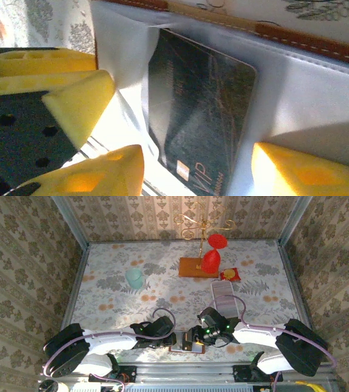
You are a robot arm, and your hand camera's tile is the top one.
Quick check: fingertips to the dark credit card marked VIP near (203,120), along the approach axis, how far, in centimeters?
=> about 1.5 centimeters
